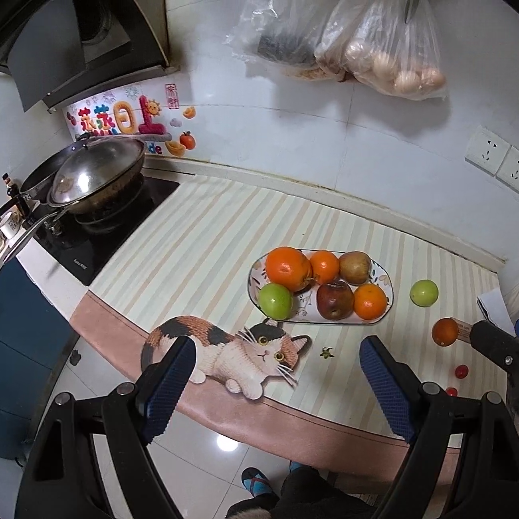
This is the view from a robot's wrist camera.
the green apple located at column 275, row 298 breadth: 56 mm.
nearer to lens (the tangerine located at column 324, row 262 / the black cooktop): The tangerine.
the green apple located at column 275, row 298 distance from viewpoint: 380 mm.
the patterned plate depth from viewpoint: 443 mm.
